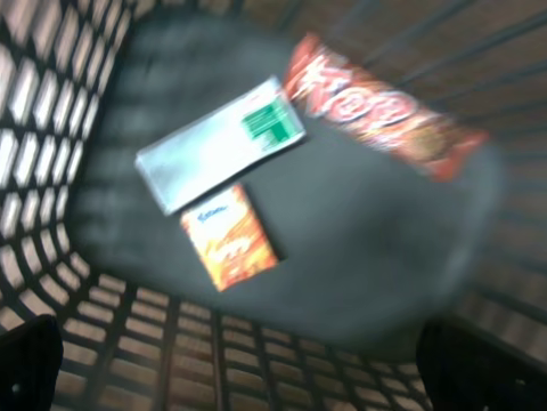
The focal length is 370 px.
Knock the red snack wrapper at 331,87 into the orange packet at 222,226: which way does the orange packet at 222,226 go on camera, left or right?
left

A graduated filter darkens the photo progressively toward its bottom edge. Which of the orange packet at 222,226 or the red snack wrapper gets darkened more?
the orange packet

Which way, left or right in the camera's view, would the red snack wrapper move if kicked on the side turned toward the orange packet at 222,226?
right

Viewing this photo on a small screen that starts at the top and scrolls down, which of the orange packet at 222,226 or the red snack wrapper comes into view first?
the red snack wrapper

